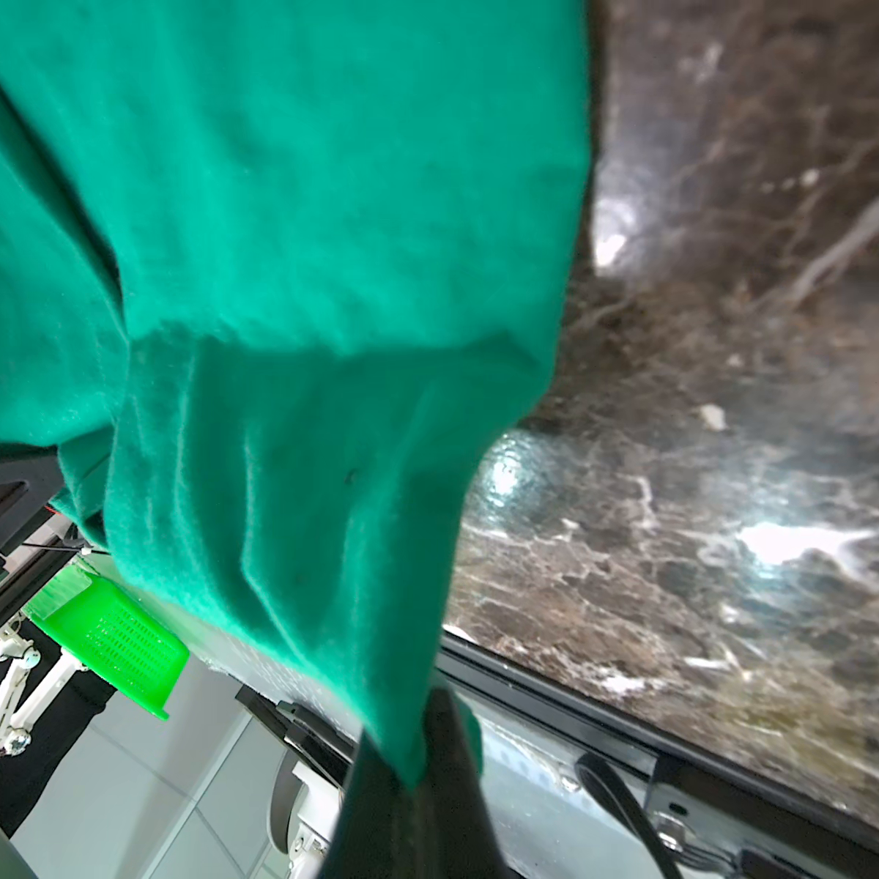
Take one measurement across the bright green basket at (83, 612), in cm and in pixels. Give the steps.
Real span ≈ 24.3 cm
Opposite edges: (48, 583), (174, 684)
Span in pixels = √((174 − 48)² + (684 − 583)²) = 161 px
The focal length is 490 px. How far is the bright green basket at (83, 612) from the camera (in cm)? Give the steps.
Depth = focal length × real span ÷ span in pixels = 490 × 24.3 ÷ 161 = 74.0 cm
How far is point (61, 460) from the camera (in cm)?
20.8
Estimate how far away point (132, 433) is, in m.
0.14
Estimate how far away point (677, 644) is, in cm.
13.3
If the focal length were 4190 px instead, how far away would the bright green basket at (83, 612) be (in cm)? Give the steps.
Depth = focal length × real span ÷ span in pixels = 4190 × 24.3 ÷ 161 = 632.4 cm
